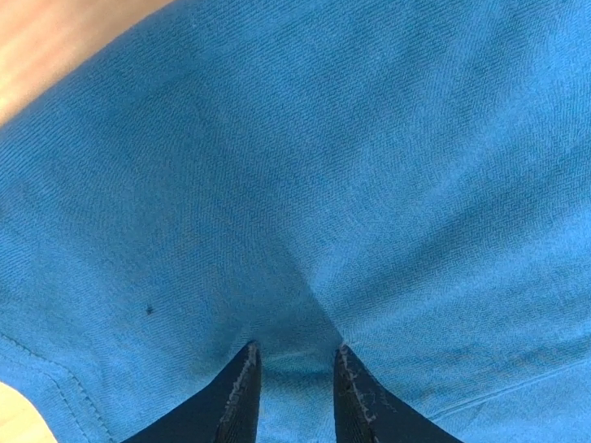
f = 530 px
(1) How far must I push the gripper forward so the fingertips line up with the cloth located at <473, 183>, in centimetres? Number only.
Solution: 1.6
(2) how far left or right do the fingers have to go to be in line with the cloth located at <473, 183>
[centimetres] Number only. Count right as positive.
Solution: 4.1
